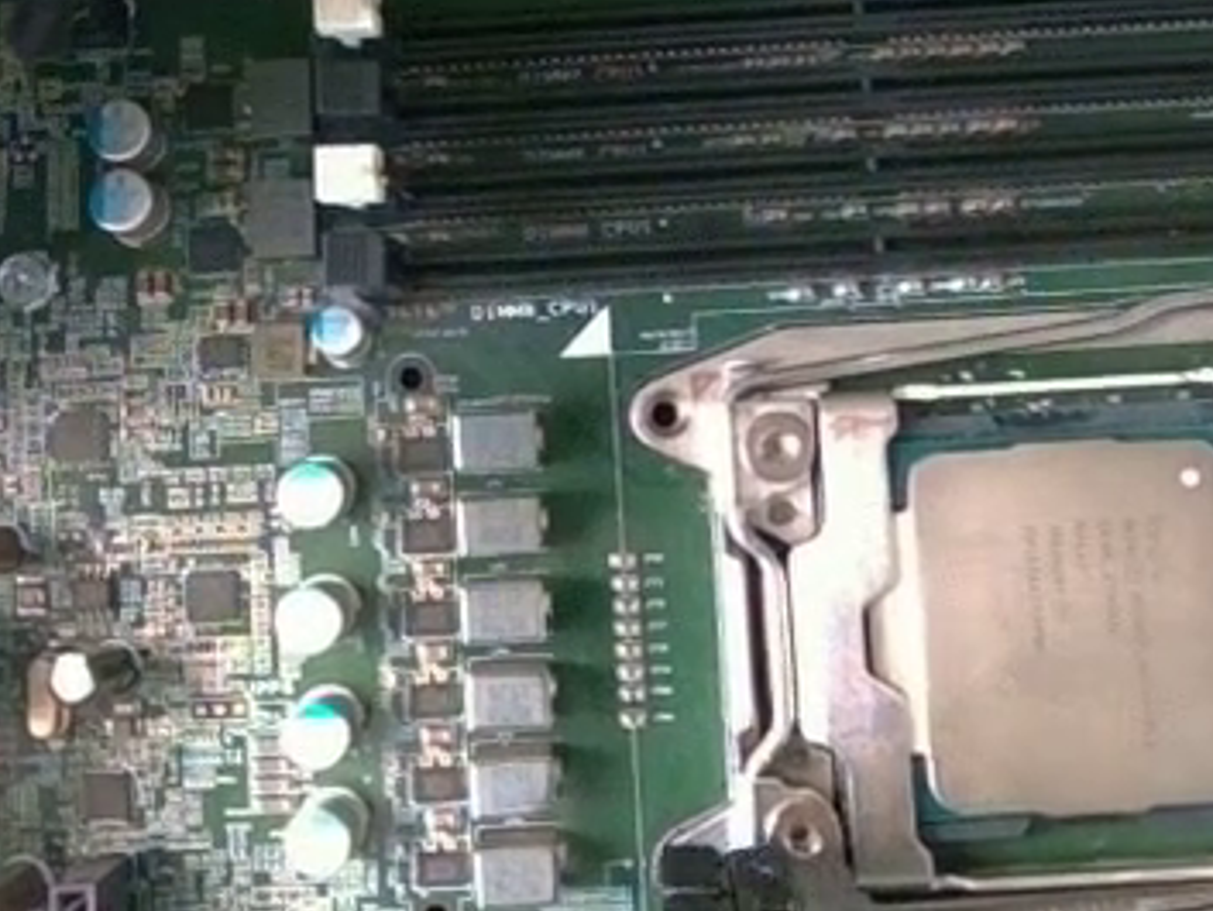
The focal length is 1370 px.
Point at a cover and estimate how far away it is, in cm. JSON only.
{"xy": [798, 627], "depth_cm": 16.3}
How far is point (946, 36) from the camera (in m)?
0.175
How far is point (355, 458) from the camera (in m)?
0.173
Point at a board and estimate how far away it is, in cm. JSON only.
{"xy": [139, 489], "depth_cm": 17.3}
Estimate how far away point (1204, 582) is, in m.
0.161
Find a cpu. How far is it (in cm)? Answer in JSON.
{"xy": [1077, 620], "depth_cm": 16.0}
